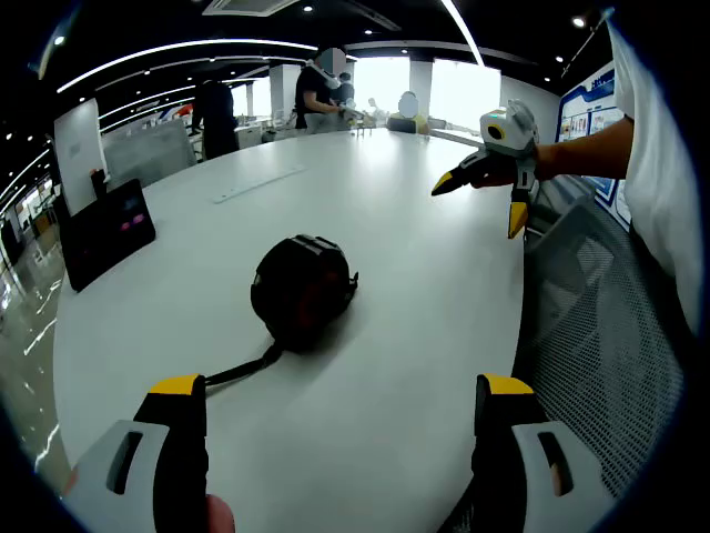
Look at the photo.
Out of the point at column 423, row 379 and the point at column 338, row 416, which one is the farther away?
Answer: the point at column 423, row 379
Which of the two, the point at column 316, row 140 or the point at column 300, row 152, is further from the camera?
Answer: the point at column 316, row 140
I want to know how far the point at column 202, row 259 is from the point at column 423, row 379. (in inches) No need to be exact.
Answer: 13 inches
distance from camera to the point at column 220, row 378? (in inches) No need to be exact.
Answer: 6 inches
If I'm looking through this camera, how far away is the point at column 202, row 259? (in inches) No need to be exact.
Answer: 12 inches
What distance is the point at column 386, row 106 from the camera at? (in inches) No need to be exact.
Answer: 181 inches
